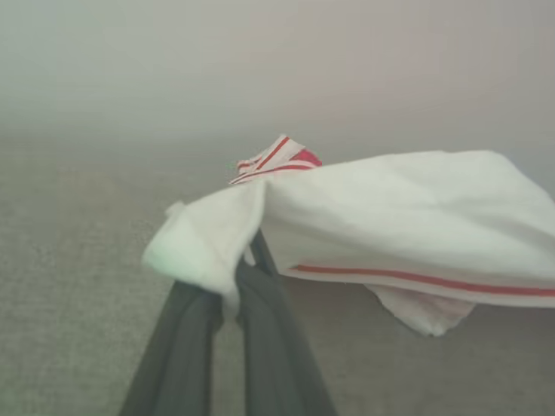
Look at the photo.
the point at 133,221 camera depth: 20.8cm
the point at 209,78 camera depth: 36.0cm
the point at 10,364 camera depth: 13.6cm
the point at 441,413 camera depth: 17.4cm
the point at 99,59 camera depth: 34.7cm
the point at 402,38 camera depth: 33.5cm
